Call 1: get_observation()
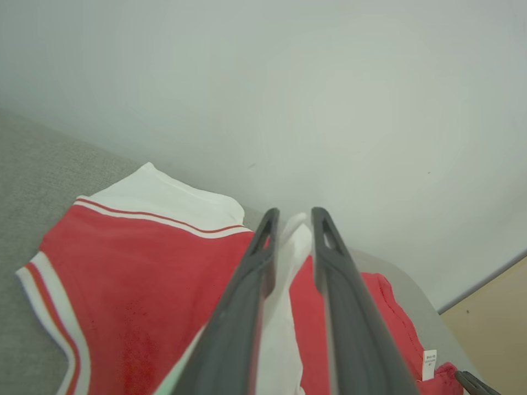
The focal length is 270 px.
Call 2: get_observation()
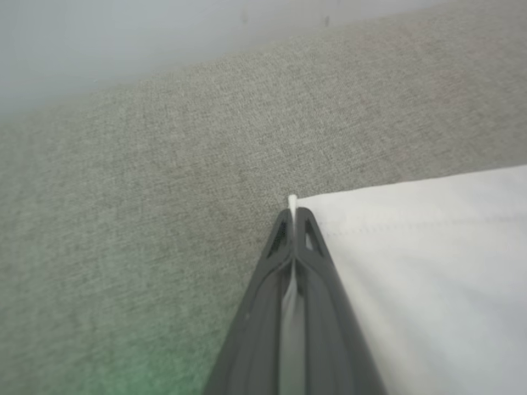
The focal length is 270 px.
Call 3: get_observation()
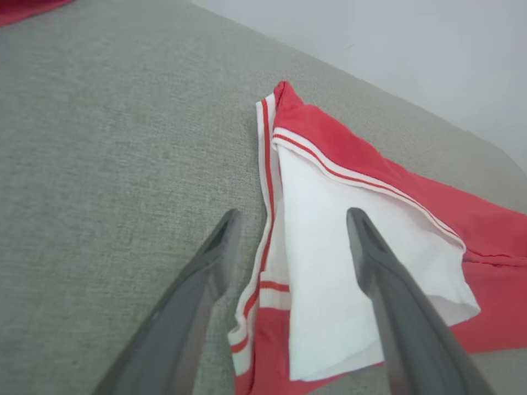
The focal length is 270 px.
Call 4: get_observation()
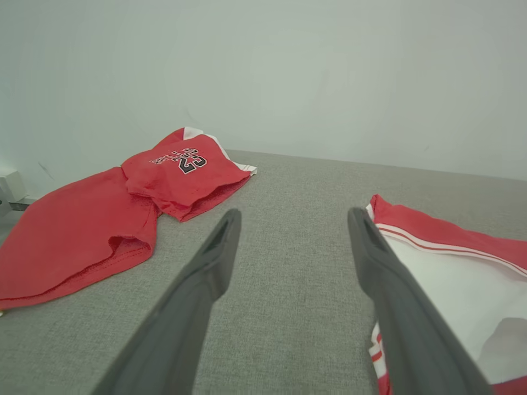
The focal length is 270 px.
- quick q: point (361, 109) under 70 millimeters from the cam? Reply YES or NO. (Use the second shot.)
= NO.
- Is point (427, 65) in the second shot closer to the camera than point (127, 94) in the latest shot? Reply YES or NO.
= YES.
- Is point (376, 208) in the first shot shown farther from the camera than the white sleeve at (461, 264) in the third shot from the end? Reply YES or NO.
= YES.
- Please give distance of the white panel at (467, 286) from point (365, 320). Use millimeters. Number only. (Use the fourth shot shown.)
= 89
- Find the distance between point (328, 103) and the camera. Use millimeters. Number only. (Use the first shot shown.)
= 454
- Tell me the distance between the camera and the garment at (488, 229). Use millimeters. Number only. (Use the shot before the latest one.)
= 249
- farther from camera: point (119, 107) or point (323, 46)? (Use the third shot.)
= point (323, 46)
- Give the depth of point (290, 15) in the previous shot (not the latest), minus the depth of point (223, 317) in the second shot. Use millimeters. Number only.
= 423
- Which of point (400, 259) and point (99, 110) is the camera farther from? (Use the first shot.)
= point (400, 259)
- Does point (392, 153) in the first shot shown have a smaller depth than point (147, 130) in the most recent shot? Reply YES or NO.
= YES.
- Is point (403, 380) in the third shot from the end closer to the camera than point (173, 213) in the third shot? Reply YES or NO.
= YES.
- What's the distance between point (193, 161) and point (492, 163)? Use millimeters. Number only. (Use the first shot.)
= 695
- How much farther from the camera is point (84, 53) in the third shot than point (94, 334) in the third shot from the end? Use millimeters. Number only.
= 114
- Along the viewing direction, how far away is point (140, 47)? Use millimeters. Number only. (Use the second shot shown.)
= 259
